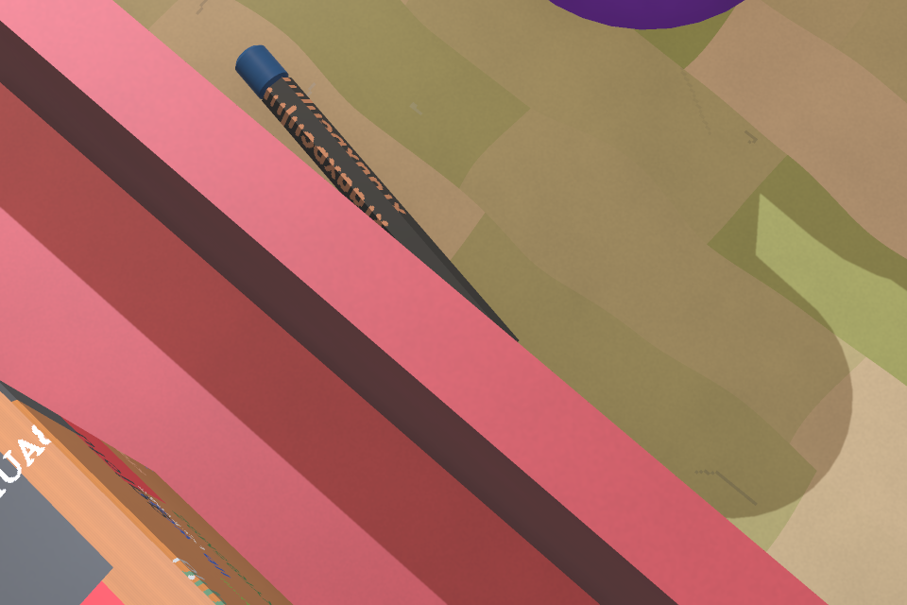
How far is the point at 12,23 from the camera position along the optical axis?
6.53 inches

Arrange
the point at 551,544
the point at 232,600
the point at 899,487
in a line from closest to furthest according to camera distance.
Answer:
the point at 232,600 < the point at 551,544 < the point at 899,487

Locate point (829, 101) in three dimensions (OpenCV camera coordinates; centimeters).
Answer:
(8.3, -4.4, 29.0)

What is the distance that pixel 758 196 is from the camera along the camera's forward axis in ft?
0.94

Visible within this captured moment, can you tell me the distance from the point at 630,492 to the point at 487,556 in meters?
0.12

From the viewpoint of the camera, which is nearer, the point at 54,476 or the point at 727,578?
the point at 727,578

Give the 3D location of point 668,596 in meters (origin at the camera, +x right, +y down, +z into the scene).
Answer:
(0.025, 0.034, 0.152)

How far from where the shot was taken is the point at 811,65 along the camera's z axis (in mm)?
291

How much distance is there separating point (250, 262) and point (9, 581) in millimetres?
61

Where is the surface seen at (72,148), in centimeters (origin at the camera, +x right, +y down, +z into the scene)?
(-8.3, -3.3, 28.5)

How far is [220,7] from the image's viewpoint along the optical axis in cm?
29.5

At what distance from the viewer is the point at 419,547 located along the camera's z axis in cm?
26.7

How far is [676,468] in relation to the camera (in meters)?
0.27

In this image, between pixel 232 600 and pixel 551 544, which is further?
pixel 551 544

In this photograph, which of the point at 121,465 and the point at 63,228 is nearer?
the point at 121,465

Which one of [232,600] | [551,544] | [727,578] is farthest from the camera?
[551,544]

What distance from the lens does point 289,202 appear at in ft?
0.53

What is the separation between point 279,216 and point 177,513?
97 mm

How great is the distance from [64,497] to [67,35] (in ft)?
0.24

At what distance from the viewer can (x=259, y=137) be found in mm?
163

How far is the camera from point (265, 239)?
0.16m

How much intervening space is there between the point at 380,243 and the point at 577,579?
0.375ft
